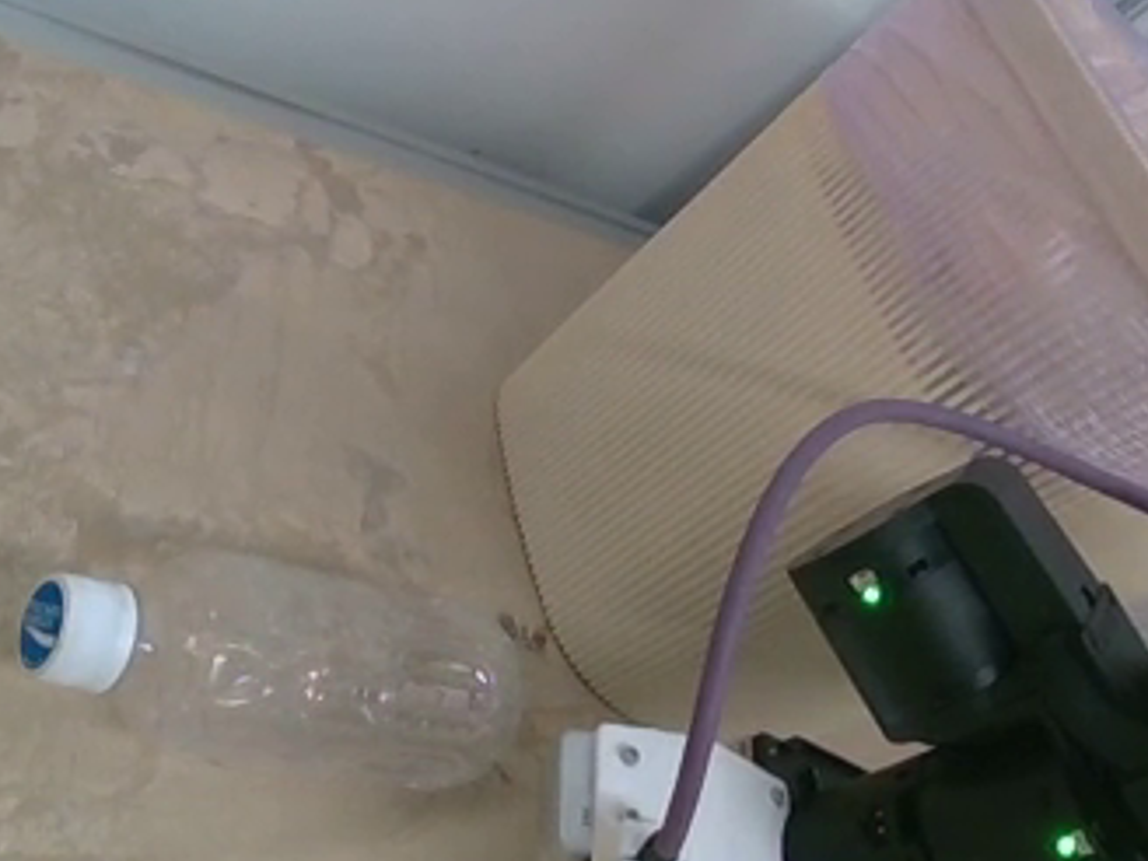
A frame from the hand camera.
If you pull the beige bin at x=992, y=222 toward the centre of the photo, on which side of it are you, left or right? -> left
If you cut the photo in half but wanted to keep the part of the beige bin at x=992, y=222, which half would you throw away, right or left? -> left
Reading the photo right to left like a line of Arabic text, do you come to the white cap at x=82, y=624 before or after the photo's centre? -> after
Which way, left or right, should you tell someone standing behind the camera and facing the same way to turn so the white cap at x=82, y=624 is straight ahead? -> left
